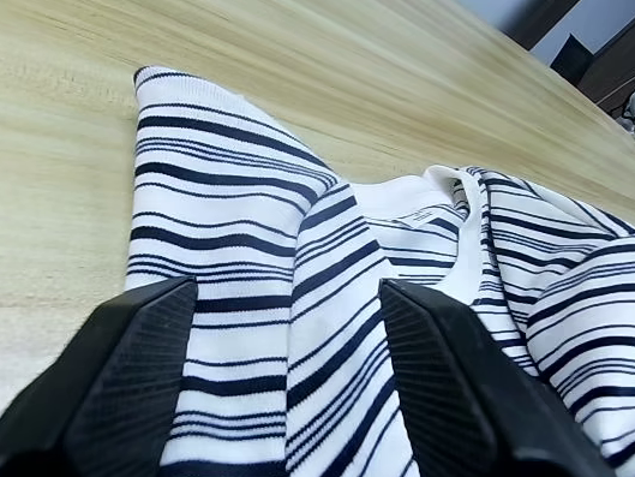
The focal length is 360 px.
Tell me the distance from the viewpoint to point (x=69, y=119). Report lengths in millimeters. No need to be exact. Looks like 126 mm.
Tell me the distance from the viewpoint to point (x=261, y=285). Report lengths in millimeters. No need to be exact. Looks like 113 mm.
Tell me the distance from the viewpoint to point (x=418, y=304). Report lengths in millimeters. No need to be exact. Looks like 76 mm.
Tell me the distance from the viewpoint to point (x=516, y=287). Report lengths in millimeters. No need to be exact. Looks like 205 mm.
